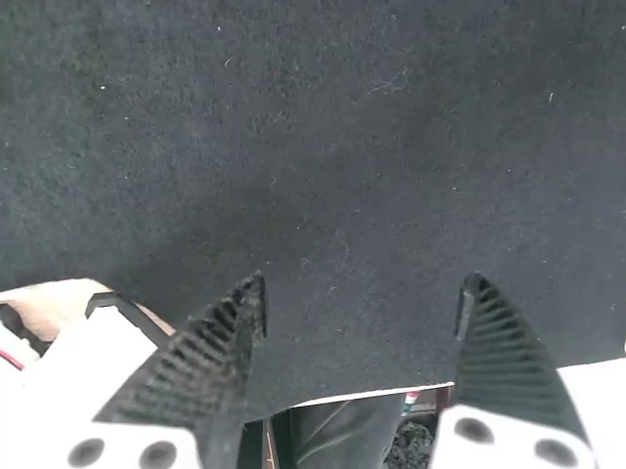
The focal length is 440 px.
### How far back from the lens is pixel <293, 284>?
approx. 8.6 in

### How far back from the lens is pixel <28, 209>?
approx. 7.6 in

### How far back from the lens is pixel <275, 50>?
approx. 6.9 in

